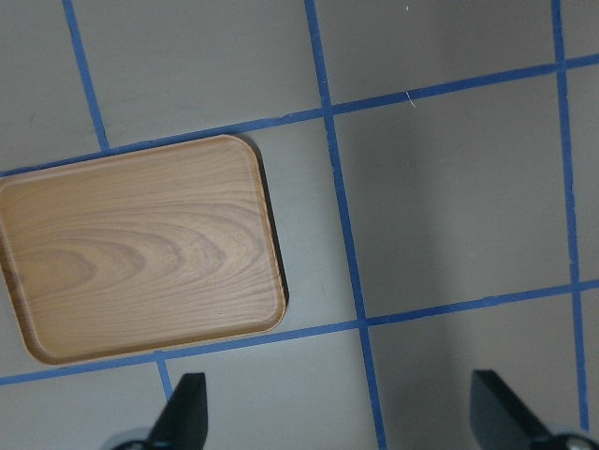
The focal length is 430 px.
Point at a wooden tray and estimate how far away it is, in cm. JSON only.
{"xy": [142, 250], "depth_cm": 48.7}
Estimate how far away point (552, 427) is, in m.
0.520
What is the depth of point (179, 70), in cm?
45.1
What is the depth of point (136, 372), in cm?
51.7
